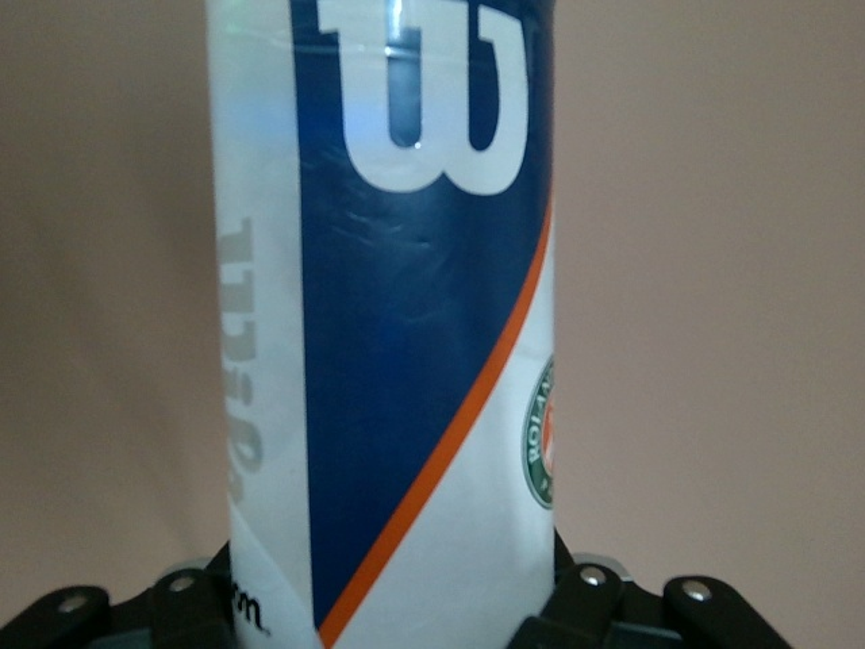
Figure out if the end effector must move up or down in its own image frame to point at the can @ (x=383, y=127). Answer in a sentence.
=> The gripper, to aim squarely at the can @ (x=383, y=127), must move in the image up.
